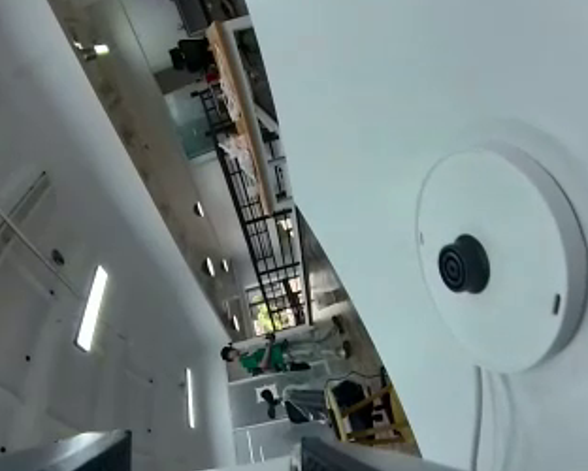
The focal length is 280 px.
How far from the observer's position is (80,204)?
323.1 cm

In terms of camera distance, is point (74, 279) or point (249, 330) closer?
point (74, 279)

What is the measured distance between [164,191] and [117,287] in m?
2.070

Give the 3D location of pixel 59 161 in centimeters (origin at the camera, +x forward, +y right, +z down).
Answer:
(280.9, -279.0, -109.3)

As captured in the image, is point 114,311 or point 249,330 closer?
point 114,311

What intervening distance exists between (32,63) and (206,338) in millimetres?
5421

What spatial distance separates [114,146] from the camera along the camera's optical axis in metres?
2.985

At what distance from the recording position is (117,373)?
10.434ft

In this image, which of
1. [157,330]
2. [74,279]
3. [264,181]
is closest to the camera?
[264,181]

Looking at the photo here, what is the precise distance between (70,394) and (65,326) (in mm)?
814

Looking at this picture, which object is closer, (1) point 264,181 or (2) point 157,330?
(1) point 264,181

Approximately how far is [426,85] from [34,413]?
3245 mm

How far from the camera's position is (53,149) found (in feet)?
8.880

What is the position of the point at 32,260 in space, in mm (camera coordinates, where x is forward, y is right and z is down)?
(2256, -2766, 139)

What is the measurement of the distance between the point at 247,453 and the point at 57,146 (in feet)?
19.211

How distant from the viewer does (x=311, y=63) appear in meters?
0.329

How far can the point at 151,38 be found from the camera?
4.652 metres

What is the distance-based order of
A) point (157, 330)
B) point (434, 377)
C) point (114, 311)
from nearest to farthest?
point (434, 377), point (114, 311), point (157, 330)

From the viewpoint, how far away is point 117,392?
3012 millimetres

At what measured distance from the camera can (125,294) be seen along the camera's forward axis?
4065 mm

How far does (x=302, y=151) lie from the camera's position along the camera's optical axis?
510 millimetres

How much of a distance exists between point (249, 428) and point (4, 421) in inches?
167.93

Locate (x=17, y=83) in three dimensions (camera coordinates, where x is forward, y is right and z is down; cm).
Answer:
(213.8, -280.6, -191.0)
